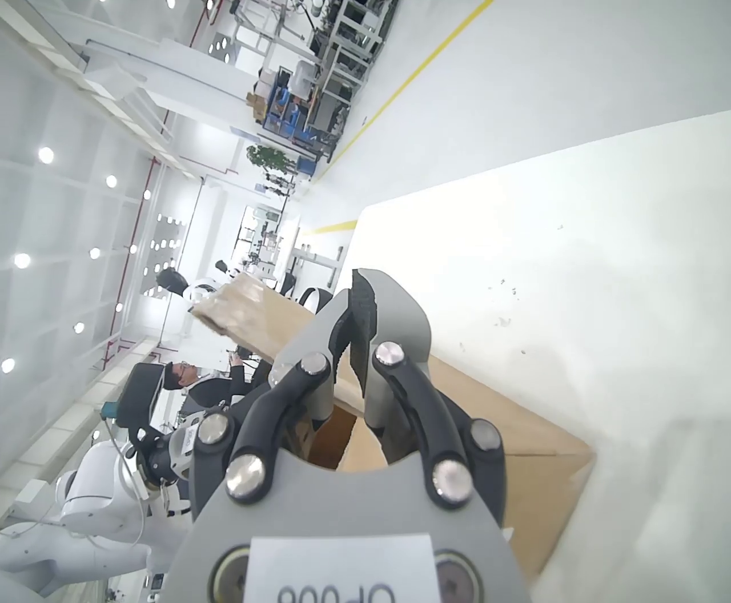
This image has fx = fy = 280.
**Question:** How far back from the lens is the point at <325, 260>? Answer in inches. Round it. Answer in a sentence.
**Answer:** The point at <325, 260> appears at a camera distance of 95 inches.

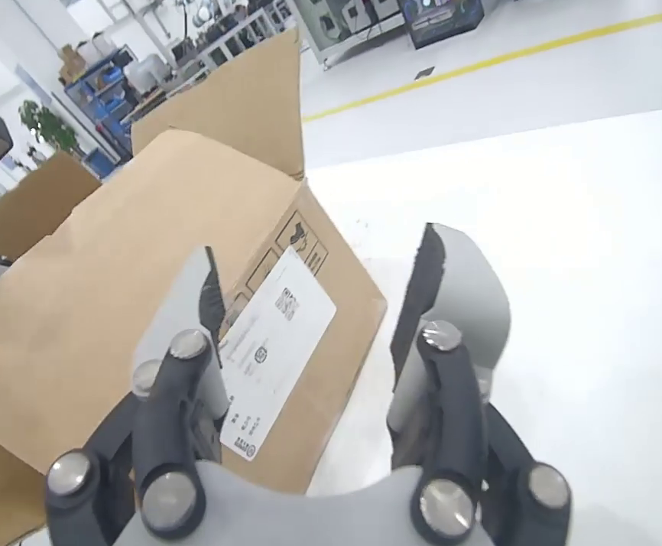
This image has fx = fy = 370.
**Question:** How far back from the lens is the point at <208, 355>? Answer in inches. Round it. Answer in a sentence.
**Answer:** The point at <208, 355> appears at a camera distance of 3 inches.

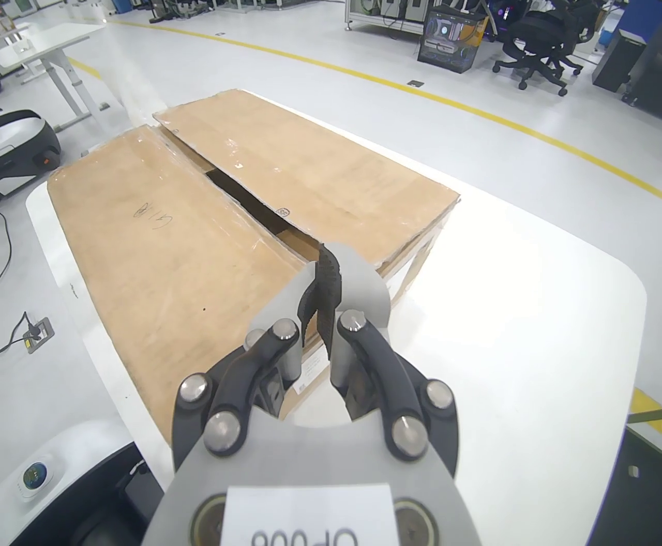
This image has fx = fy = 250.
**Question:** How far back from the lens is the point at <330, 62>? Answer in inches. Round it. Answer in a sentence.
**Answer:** The point at <330, 62> appears at a camera distance of 90 inches.

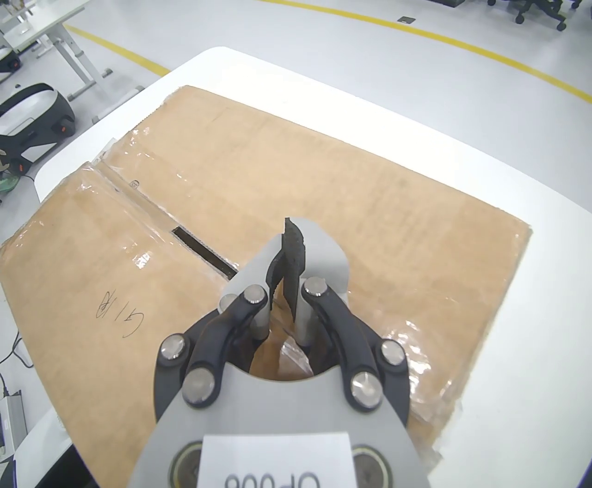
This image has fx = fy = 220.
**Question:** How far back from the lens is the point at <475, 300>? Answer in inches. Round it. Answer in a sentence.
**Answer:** The point at <475, 300> appears at a camera distance of 4 inches.

